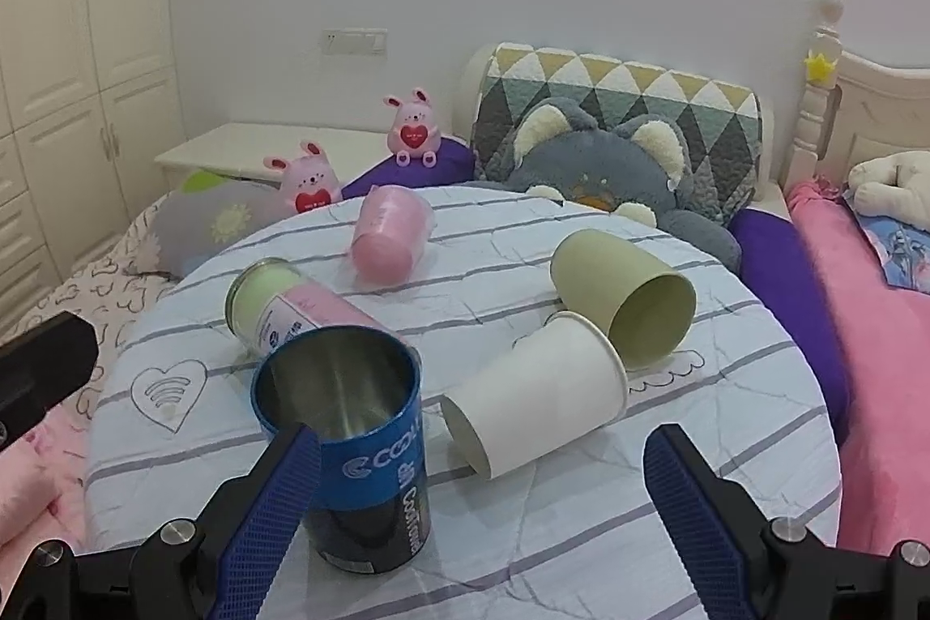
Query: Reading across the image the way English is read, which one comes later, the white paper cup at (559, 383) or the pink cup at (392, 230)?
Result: the white paper cup
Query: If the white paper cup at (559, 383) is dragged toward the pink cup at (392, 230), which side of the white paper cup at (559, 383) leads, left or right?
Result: left
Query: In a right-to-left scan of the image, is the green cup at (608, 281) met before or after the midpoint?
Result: before
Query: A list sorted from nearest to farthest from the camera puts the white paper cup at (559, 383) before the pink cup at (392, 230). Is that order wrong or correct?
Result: correct
